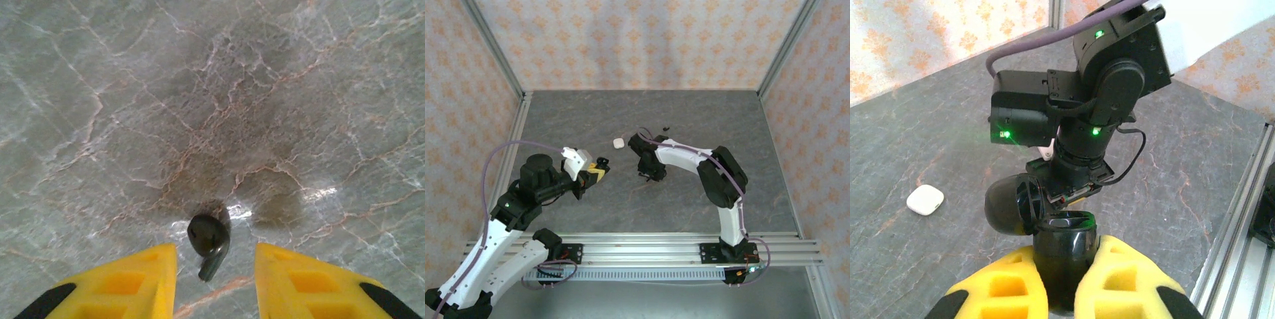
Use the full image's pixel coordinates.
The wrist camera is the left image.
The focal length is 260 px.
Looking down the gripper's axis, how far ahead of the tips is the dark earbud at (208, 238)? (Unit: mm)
Approx. 8 mm
